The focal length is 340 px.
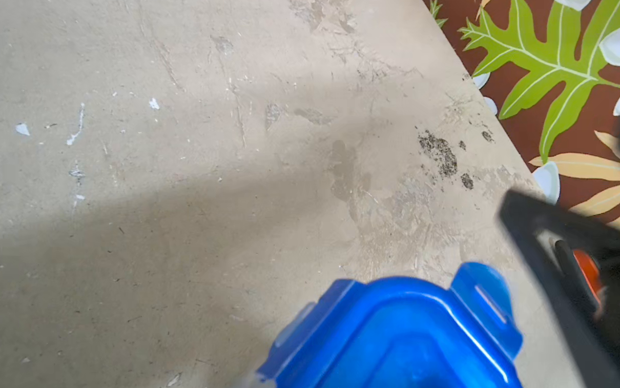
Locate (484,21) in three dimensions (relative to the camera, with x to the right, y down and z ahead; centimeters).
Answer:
(27.3, -25.0, 51.9)

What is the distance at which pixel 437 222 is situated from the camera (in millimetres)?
326

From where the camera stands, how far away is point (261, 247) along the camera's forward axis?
0.815 feet

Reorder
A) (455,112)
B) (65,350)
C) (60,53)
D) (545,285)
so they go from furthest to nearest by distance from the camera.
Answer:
(455,112)
(60,53)
(65,350)
(545,285)

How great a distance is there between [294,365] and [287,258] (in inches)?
6.48

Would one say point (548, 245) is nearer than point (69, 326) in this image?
Yes

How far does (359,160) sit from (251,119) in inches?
3.96

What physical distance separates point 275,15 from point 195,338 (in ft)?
0.957

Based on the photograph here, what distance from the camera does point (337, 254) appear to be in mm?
268

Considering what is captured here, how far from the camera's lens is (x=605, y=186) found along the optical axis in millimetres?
424

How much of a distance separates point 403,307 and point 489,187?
34.7 cm

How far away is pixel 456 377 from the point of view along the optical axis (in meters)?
0.092

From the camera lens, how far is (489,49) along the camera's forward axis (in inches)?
20.56

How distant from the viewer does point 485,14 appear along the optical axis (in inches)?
20.27

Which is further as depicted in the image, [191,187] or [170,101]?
[170,101]

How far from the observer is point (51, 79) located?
0.249 meters

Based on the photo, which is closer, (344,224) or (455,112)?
(344,224)

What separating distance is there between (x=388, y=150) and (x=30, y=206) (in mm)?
269

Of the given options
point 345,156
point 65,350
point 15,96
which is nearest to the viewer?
point 65,350

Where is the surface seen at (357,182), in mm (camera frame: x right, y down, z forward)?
(45, -9, 309)

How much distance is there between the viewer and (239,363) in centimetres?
20.9

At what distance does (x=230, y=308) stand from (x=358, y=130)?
0.646ft

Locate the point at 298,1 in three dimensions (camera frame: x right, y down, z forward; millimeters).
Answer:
(-8, -190, 389)
